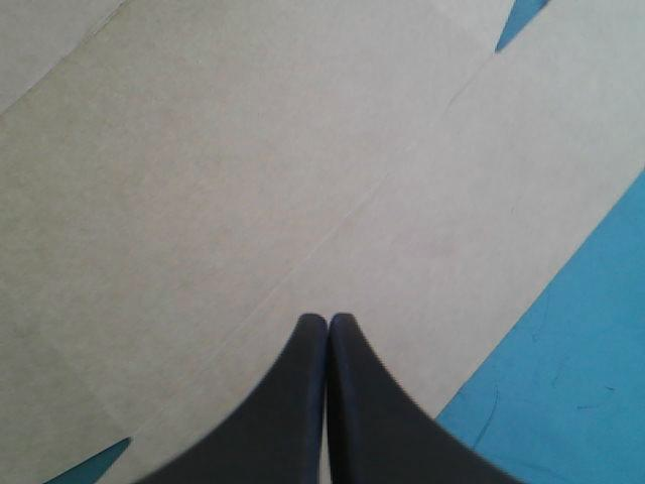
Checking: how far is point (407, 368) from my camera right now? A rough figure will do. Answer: Around 0.25 m.
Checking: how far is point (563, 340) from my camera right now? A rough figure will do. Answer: Around 0.26 m.
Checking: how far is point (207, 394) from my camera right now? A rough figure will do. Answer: Around 0.25 m.
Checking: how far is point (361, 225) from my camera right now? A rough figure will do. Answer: Around 0.27 m.
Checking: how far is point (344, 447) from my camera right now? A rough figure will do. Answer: Around 0.07 m.
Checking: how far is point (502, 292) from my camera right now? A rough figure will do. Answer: Around 0.26 m.
